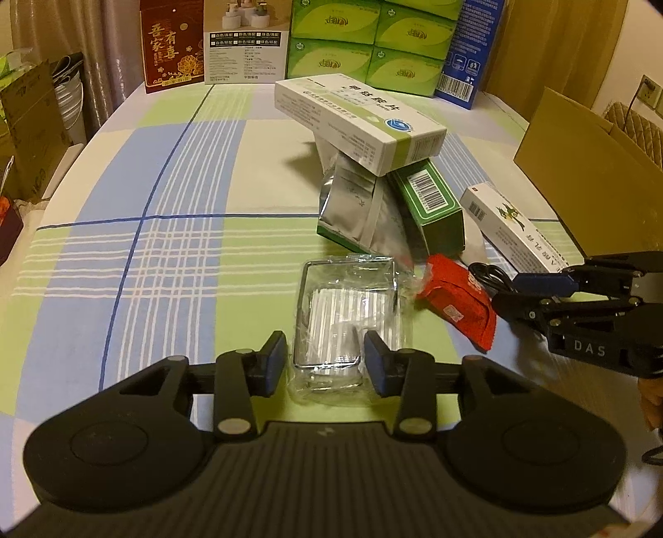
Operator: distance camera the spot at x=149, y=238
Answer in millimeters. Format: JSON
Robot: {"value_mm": 206}
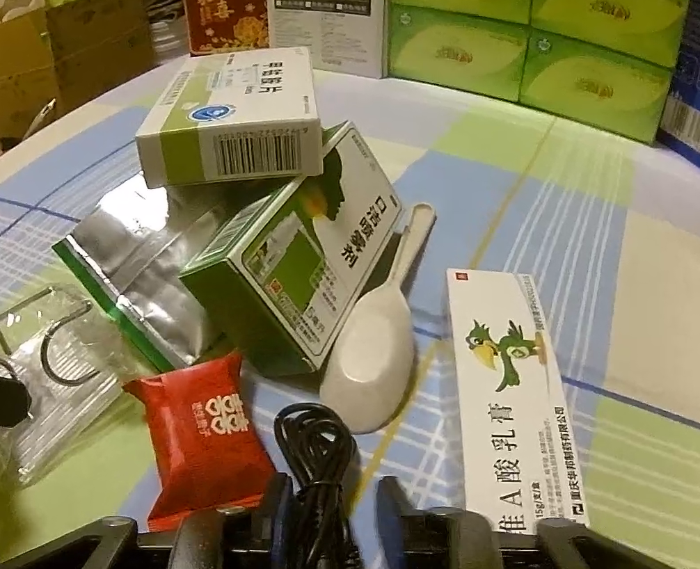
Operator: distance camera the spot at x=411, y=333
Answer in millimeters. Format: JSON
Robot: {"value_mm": 203}
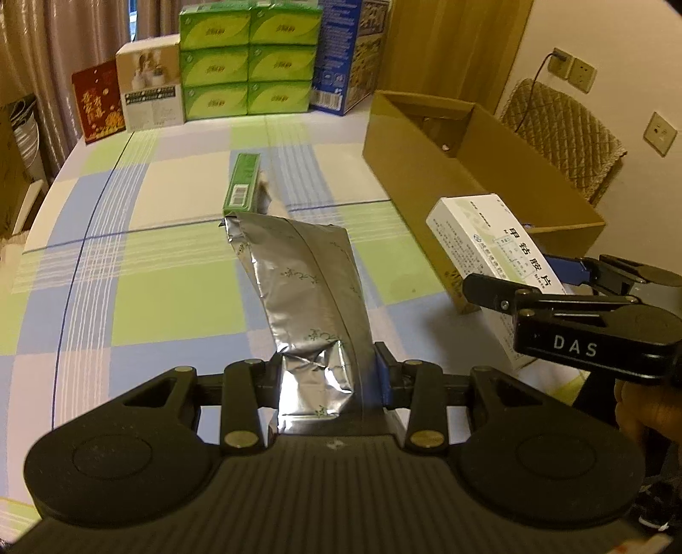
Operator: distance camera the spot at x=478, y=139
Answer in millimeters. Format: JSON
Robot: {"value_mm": 503}
